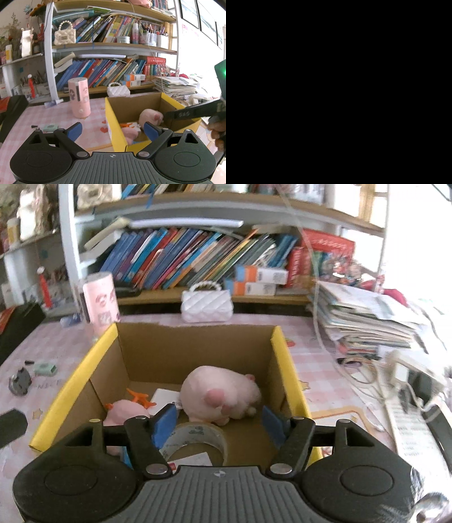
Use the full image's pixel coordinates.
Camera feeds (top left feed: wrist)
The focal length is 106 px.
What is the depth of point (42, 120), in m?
0.40
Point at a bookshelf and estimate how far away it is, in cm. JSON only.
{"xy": [113, 48], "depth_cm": 66.7}
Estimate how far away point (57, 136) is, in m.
0.08
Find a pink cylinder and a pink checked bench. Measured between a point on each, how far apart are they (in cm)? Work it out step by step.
Pink cylinder: at (79, 97), depth ~ 39.4 cm
Pink checked bench: at (56, 113), depth ~ 45.9 cm
Gap in the image plane ~ 16.8 cm
Depth gap = 45.9 - 39.4 = 6.5 cm
Distance = sqrt(gap in the image plane**2 + depth gap**2) = sqrt(16.8**2 + 6.5**2) = 18.0 cm
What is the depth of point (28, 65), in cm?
63.9
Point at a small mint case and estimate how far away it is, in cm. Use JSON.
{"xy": [50, 126], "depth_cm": 33.8}
